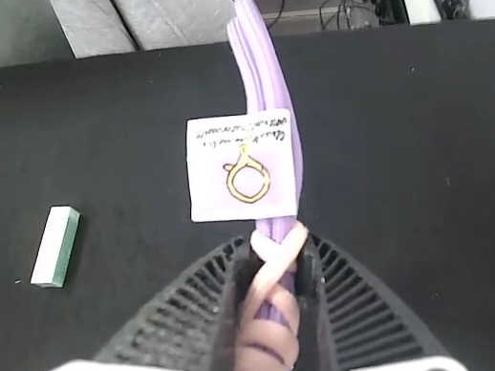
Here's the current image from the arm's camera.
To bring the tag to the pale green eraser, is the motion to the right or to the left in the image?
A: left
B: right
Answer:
A
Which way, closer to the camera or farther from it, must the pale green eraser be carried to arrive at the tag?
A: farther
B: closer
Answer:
B
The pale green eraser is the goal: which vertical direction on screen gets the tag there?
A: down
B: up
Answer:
A
